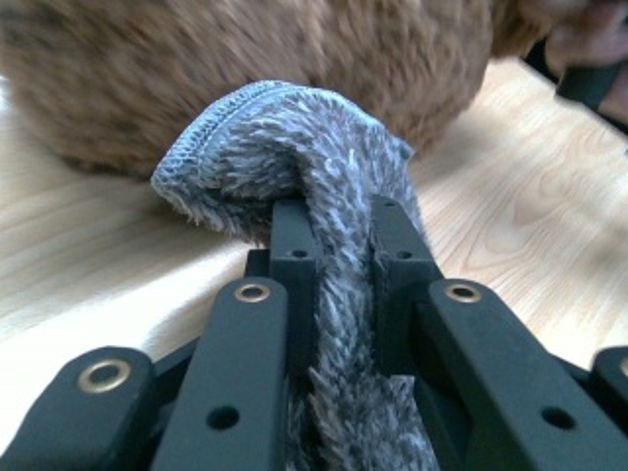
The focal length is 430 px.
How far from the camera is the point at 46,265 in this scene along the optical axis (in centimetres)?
14.7

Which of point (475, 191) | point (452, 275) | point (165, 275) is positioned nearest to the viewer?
point (165, 275)

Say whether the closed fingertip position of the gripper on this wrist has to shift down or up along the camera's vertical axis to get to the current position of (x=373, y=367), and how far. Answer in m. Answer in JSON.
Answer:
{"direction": "down", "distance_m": 0.032}

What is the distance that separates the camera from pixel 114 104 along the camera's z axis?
0.149m

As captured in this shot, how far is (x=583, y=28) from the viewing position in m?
0.206

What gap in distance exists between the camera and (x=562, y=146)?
35.7 centimetres

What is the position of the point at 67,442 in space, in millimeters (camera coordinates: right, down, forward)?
(-28, 24, 48)

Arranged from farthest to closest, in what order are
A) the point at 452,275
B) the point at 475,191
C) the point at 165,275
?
the point at 475,191, the point at 452,275, the point at 165,275

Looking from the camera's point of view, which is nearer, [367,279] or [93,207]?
[367,279]

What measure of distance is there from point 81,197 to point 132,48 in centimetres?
6.6

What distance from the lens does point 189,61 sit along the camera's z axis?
5.55 inches

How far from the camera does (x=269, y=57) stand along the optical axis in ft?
0.493

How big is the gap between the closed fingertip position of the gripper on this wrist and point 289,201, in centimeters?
1.0

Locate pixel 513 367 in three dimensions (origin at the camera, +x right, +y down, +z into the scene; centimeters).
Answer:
(2.7, 1.8, 5.8)

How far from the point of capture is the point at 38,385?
0.407 ft

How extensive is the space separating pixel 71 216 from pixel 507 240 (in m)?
0.223

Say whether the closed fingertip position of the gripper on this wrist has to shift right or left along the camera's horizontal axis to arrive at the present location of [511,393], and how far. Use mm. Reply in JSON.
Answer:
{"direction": "right", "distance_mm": 22}

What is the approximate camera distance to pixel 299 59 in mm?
156

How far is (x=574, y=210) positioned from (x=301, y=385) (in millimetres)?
280

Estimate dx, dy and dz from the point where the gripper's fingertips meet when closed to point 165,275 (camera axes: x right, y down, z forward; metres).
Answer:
(-0.059, 0.020, 0.053)

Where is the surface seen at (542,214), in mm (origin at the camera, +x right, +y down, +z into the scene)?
(149, -13, 280)

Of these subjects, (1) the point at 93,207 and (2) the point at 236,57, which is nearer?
(2) the point at 236,57

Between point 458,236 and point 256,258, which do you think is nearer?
point 256,258

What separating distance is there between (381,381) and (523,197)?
9.33 inches

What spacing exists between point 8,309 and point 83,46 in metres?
0.088

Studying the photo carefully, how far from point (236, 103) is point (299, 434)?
81 mm

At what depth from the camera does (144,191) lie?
0.181 metres
